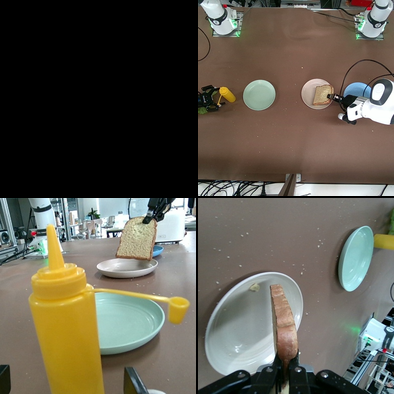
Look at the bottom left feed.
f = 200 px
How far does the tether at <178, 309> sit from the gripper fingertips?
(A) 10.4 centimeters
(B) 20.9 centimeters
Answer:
A
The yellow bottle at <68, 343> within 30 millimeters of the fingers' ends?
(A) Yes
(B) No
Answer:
B
